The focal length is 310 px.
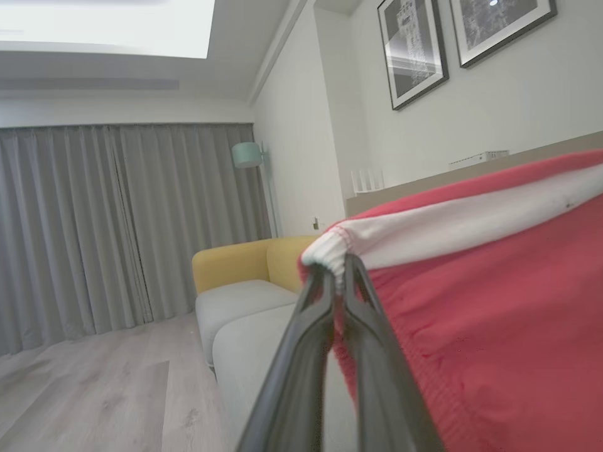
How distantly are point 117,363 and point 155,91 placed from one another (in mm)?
2776

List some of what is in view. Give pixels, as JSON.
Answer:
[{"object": "white waistband", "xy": [473, 220]}]

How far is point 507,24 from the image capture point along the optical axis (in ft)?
3.78

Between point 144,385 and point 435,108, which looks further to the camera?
point 144,385

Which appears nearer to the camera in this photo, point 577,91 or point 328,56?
point 577,91

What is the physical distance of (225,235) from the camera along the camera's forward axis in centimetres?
368.3

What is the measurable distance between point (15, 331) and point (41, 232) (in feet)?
3.08

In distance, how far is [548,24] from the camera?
102.9cm

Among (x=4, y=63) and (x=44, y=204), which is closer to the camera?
(x=4, y=63)

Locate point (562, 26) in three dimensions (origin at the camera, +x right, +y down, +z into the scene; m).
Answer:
(0.925, -0.717, 0.986)

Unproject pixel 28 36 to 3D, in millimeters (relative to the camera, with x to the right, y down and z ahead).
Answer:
(-2086, -1453, 2510)

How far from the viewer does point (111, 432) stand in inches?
52.73

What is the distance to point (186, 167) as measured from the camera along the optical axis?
3616mm

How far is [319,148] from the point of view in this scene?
2251 millimetres

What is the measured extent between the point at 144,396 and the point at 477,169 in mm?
1904

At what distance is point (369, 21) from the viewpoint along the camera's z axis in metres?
1.97

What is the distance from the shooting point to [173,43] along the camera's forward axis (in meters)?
2.76

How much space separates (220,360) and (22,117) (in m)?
3.35
